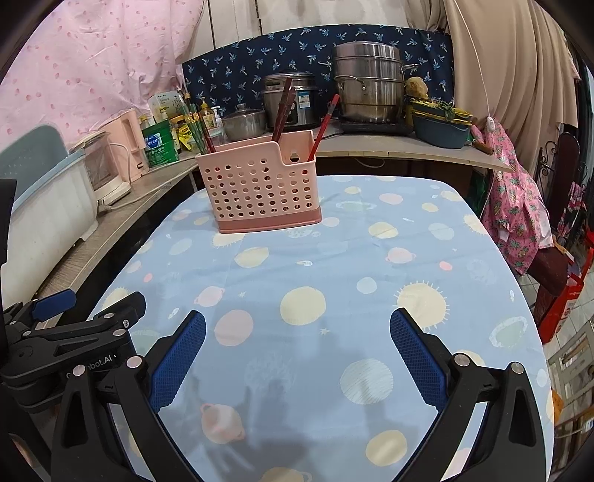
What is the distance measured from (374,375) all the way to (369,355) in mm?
22

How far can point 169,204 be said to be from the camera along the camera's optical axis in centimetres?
60.2

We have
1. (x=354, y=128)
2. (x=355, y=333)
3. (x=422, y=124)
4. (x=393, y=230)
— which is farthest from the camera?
(x=354, y=128)

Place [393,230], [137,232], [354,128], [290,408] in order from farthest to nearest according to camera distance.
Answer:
[354,128]
[137,232]
[393,230]
[290,408]

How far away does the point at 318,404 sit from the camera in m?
0.17

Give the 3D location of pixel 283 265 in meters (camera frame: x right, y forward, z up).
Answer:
(-0.020, 0.310, -0.022)

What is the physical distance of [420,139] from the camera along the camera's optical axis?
2.258 ft

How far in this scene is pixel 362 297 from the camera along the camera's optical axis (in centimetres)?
25.3

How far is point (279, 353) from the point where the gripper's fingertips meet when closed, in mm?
110

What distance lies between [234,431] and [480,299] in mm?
306

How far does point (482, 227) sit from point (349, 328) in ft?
1.04

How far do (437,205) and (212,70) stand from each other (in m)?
1.26

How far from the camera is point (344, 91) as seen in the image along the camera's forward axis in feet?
2.22

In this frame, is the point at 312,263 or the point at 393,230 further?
the point at 393,230

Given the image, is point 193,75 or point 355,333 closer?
point 355,333

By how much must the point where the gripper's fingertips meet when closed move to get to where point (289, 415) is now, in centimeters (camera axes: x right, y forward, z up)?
(-0.9, 3.4, -10.9)

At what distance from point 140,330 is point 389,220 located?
0.42 m

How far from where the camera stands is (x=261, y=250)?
1.115ft

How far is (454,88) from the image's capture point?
69.4cm

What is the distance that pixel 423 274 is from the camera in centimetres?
26.2

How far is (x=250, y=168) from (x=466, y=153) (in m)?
0.73

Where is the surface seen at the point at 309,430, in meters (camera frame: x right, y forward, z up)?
(0.009, 0.150, -0.154)

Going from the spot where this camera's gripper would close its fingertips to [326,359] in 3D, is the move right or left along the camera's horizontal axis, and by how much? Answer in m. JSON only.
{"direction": "right", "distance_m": 0.025}

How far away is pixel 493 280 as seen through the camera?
22.8 cm

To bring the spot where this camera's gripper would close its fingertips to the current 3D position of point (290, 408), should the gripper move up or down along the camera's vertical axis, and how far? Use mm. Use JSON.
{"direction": "down", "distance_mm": 104}

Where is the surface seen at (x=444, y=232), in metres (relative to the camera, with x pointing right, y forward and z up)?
(0.236, 0.319, 0.027)

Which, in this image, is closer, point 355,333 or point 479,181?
point 355,333
